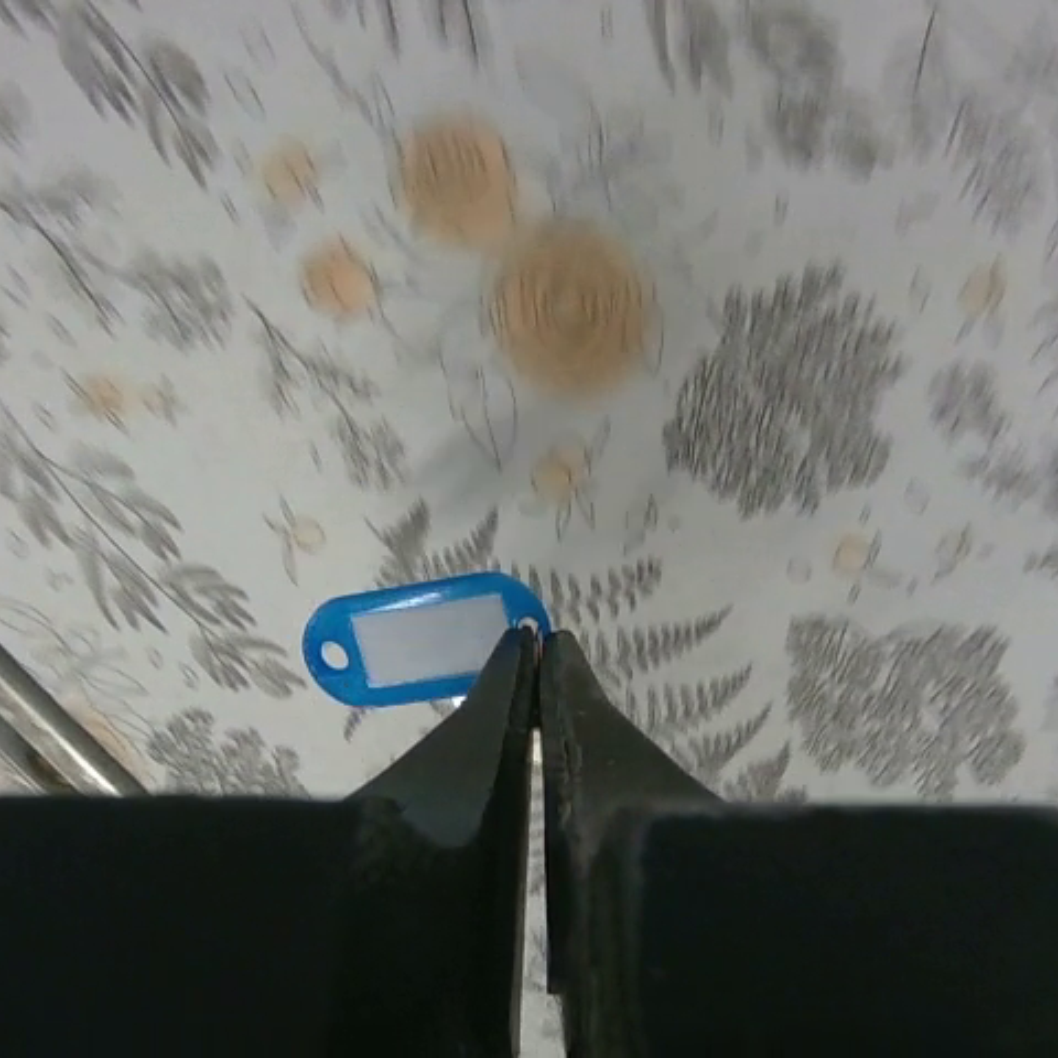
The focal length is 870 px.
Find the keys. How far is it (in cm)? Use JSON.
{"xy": [424, 640], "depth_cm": 16.1}
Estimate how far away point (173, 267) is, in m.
0.21
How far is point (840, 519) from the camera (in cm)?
22.4
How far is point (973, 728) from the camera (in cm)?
23.7
